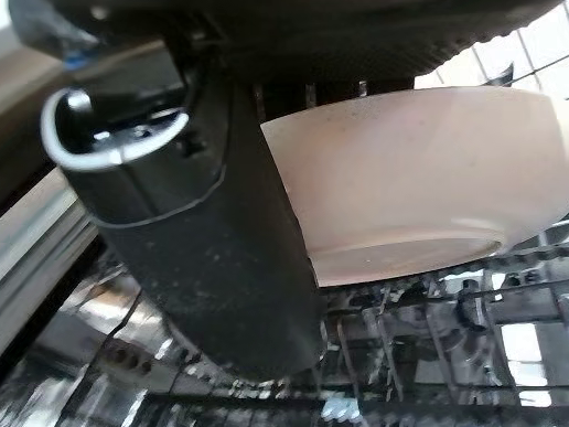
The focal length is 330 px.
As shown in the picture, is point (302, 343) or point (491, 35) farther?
point (302, 343)

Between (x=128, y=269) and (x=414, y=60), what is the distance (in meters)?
0.070

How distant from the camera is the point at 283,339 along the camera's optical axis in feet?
0.267

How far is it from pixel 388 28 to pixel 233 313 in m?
0.062

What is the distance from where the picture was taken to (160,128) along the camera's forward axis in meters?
0.052

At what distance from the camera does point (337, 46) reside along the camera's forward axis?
56 millimetres

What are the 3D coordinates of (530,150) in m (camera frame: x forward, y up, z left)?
(0.078, 0.016, -0.061)

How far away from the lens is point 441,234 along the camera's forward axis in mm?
89

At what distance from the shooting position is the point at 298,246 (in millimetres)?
76

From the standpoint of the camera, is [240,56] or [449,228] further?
[449,228]

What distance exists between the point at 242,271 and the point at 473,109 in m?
0.063

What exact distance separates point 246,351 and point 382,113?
0.214 ft

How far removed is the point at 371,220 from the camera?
3.30 inches

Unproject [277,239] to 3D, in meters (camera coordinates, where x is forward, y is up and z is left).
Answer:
(0.069, -0.005, 0.001)

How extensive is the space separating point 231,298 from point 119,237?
0.024 meters

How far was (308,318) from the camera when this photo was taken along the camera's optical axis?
8.3 cm

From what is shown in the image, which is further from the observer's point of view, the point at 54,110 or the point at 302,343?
the point at 302,343

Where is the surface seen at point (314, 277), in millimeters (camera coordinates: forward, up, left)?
(86, -17, -8)

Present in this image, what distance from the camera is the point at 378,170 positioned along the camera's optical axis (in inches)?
3.05

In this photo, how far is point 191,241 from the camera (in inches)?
2.42
